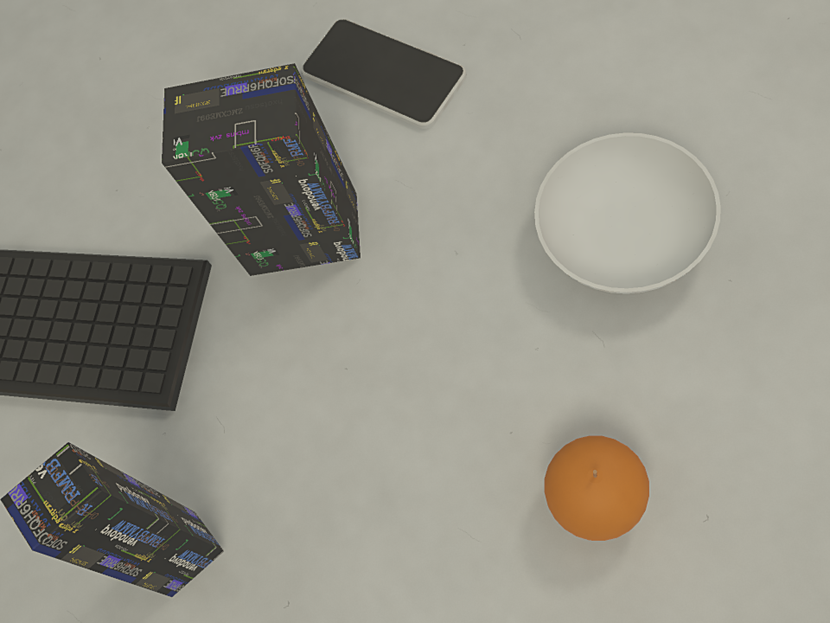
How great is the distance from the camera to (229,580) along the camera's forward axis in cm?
71.4

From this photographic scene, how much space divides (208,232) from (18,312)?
174mm

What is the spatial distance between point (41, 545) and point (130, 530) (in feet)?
0.216

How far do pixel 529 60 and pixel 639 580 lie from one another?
44.9cm

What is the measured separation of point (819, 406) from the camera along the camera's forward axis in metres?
0.684

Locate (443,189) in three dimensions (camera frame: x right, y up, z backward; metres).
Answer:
(0.024, 0.102, -0.815)

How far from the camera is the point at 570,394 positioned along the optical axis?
2.369ft

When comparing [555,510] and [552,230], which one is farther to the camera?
[552,230]

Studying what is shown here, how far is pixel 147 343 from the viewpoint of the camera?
78.9 cm

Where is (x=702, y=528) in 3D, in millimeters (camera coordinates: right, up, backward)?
(197, -148, -666)

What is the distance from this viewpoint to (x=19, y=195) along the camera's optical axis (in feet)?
2.950

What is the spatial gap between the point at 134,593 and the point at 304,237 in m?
0.297

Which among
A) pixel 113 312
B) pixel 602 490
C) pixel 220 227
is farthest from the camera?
pixel 113 312

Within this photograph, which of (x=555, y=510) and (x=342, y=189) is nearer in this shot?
(x=555, y=510)

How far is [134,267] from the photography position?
2.696ft

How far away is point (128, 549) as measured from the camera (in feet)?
2.036
